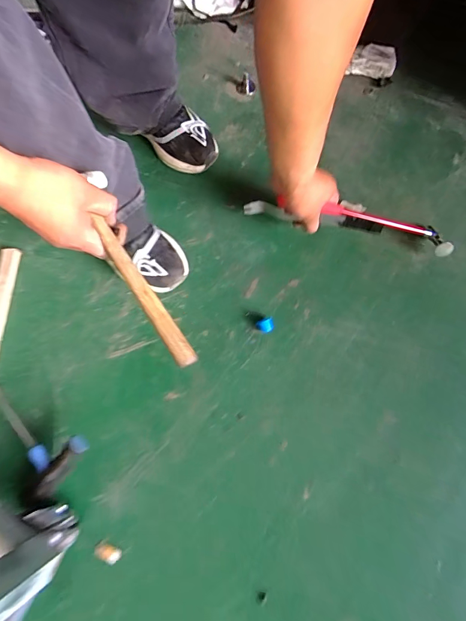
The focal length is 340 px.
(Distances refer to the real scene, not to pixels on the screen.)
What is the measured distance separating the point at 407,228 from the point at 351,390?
12.80 inches

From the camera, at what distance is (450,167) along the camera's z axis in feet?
2.239

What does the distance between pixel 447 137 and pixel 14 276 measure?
0.883 meters

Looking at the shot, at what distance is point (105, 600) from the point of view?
486 millimetres

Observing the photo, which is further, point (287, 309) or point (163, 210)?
point (163, 210)

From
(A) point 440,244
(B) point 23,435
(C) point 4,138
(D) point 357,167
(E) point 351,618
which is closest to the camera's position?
(C) point 4,138

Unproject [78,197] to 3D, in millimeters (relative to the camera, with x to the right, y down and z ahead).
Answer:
(-162, -119, 360)

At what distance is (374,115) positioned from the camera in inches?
28.34

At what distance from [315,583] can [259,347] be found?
1.109ft

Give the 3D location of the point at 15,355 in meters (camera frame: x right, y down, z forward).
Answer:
(-0.377, 0.078, 0.595)

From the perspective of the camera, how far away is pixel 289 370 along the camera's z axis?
56.7 centimetres

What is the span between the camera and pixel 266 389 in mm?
562

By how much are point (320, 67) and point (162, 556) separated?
636 mm

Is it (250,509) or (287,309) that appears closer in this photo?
(250,509)

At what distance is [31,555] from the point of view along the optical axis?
0.382 metres

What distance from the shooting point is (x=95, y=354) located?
586mm

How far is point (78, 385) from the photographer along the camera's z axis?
1.865ft

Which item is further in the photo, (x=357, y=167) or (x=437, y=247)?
(x=357, y=167)

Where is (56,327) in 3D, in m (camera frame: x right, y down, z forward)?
(-0.313, 0.030, 0.608)

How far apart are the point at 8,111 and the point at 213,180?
0.411 m

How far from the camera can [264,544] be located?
48.3cm

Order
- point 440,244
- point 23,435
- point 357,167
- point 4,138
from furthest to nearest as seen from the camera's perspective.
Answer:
point 357,167 > point 440,244 > point 23,435 > point 4,138

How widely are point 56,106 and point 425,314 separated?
64.2 cm
